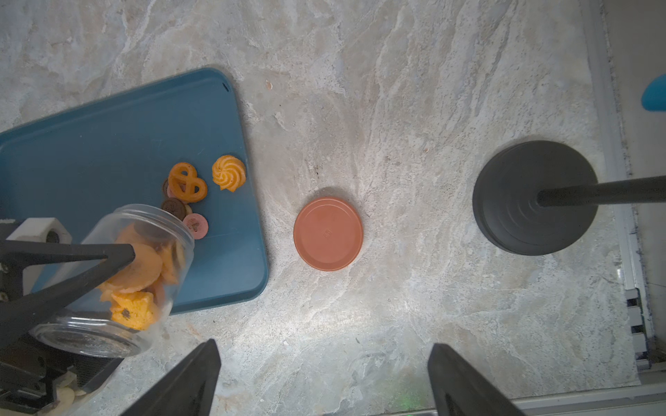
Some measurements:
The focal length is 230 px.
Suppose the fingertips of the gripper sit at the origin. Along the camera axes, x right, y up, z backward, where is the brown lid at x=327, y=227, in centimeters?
(0.5, 4.3, -17.7)
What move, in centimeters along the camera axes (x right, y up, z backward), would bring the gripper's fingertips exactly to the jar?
(-16.3, -2.4, -8.2)
